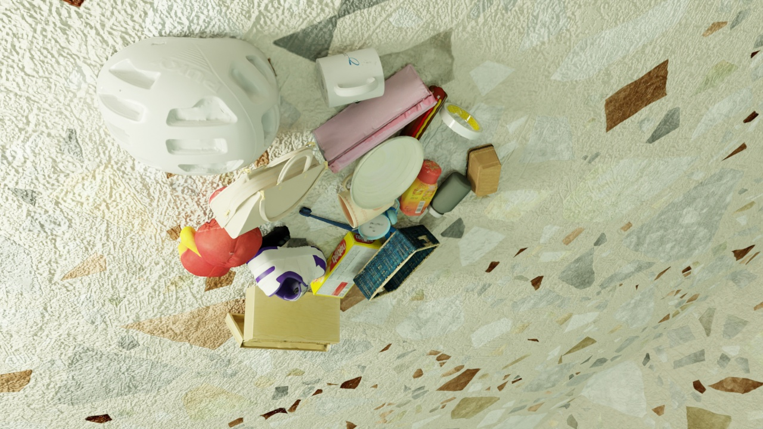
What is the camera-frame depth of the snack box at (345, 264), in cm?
134.5
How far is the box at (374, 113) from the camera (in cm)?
101.0
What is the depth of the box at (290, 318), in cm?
136.3
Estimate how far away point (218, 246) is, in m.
1.025
